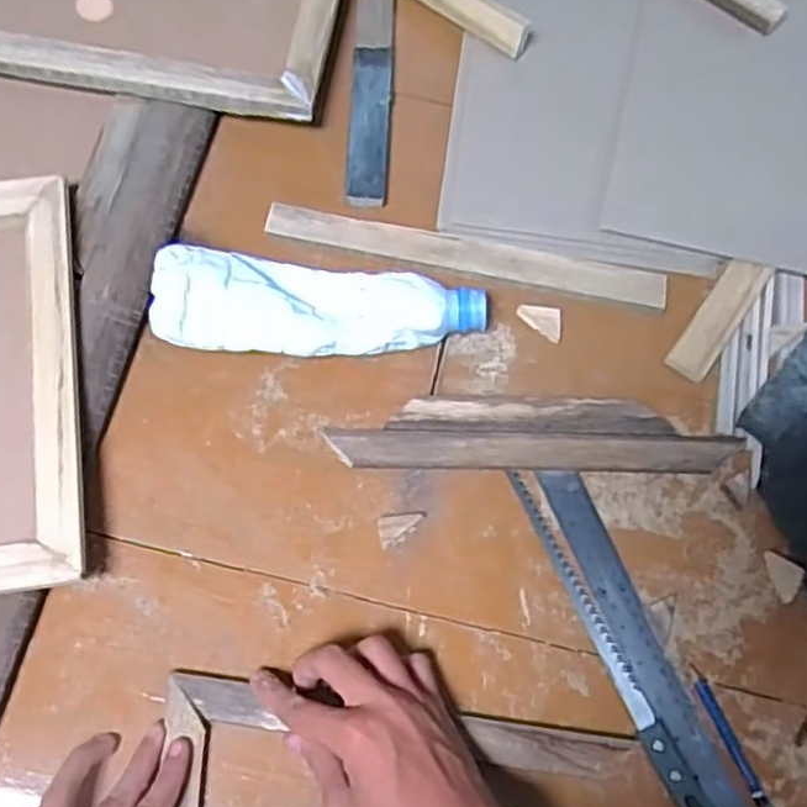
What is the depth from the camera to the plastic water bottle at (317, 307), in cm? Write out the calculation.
Edge pixels: (149, 288), (484, 331)
Real size across the line of sight ≈ 23.4 cm
Size in pixels = √((484 − 149)² + (331 − 288)²) = 338 px
Focal length ≈ 800 px
Distance = focal length × real size ÷ size in pixels = 800 × 23.4 ÷ 338 = 55.4 cm
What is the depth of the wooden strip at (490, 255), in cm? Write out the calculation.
Edge pixels: (267, 218), (667, 293)
Real size across the line of sight ≈ 29.9 cm
Size in pixels = √((667 − 267)² + (293 − 218)²) = 407 px
Distance = focal length × real size ÷ size in pixels = 800 × 29.9 ÷ 407 = 58.8 cm
